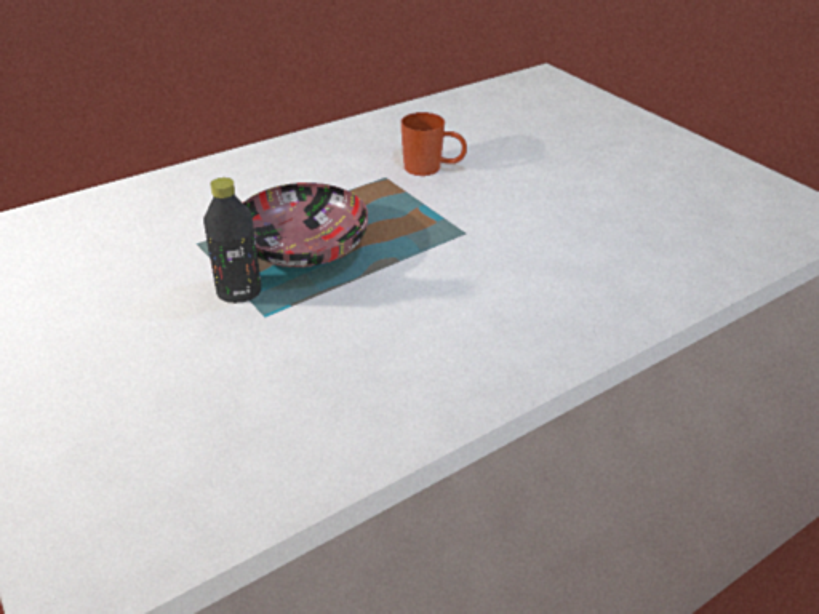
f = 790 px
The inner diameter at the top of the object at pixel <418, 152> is 7.1 centimeters.
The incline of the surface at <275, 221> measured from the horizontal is 26 degrees.
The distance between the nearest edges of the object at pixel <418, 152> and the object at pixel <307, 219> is 17.2 centimeters.
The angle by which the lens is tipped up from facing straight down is 52 degrees.
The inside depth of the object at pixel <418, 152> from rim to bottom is 8.2 centimeters.
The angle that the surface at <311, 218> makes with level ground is 23 degrees.
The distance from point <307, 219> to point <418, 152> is 23.3 centimeters.
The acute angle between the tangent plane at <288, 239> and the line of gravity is 89 degrees.
